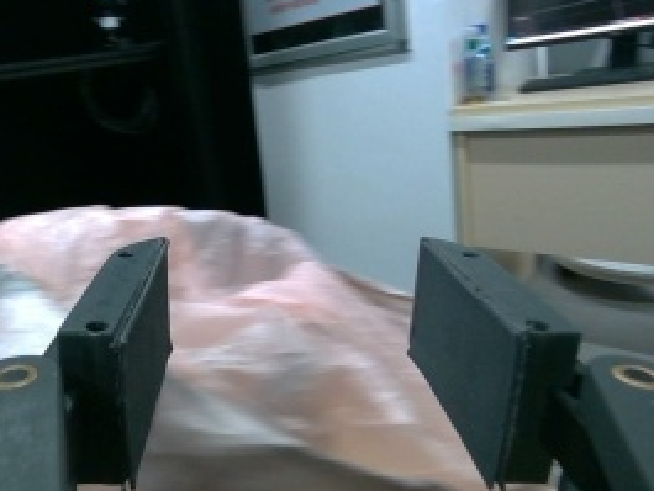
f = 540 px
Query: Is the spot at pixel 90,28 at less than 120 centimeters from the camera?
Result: No
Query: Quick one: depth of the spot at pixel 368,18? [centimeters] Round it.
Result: 158 centimeters
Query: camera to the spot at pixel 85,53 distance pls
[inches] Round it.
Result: 58 inches
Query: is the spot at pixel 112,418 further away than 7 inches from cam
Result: No
